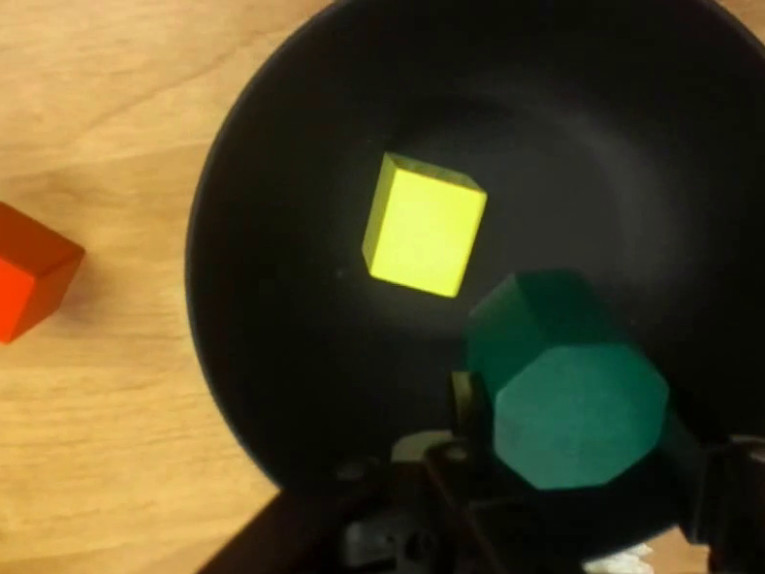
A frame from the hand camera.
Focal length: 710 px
dist the black bowl at (595, 94) to the green block at (578, 393)? Tell me briefly. -> 114 millimetres
Determine the physical width of the green block at (578, 393). Answer in a sentence. -> It measures about 34 millimetres.
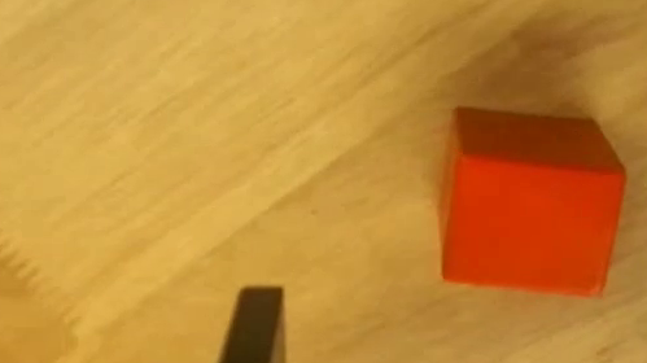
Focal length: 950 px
Determine the physical width of the solid red cube. Answer in a sentence. -> It measures about 35 millimetres.
